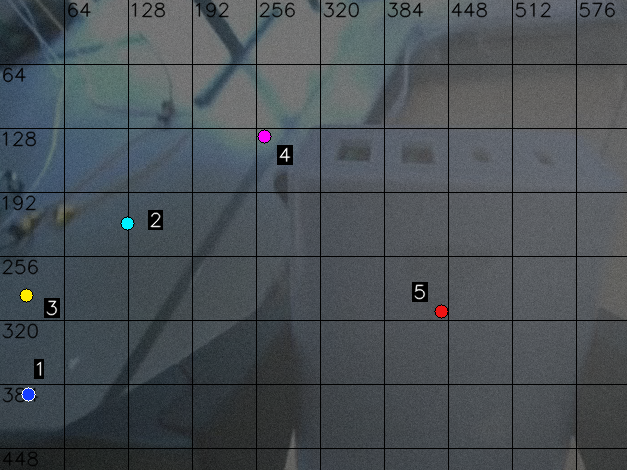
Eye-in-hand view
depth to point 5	9cm
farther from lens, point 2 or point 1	point 2
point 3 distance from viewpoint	242cm
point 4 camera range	237cm
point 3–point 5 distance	260cm
